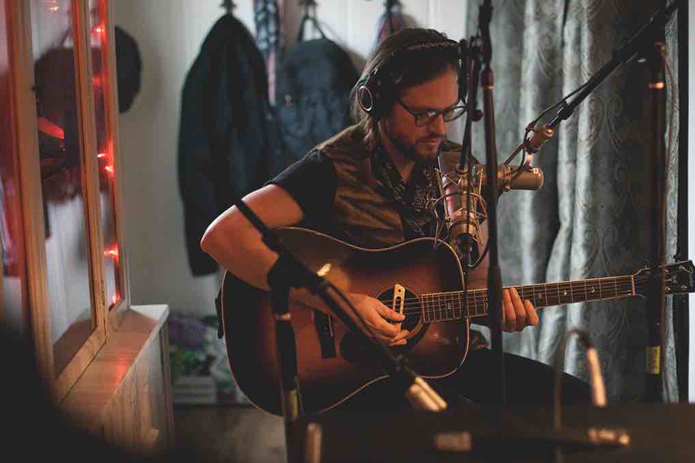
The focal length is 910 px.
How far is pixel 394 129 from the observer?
2.09 m

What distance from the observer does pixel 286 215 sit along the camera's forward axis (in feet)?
6.75

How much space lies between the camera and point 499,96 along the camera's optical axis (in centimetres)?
325

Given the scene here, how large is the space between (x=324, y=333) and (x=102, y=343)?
607mm

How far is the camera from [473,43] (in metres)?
1.53

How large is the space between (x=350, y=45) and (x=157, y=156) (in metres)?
0.95

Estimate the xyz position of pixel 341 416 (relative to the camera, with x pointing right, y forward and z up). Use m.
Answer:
(-0.01, 1.16, -0.23)

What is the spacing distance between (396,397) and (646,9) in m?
1.55

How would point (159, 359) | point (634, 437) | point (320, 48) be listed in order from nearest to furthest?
point (634, 437) < point (159, 359) < point (320, 48)

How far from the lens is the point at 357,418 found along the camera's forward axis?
3.81 ft

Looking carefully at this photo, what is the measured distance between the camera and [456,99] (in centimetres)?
202

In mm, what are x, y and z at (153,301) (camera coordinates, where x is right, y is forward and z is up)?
(-850, 4072, -306)

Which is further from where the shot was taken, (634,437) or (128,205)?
(128,205)

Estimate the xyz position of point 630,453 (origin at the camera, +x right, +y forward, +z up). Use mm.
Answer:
(333, 1058, -262)

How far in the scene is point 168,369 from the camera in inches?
109

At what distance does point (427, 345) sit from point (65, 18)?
3.70 feet

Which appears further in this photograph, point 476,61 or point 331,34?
point 331,34

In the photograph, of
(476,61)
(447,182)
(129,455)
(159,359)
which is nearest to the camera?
(129,455)

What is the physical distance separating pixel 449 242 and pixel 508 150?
1259mm

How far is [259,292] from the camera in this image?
216cm

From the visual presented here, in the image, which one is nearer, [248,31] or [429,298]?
[429,298]

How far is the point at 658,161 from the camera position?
167 centimetres

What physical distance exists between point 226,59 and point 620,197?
1727 mm
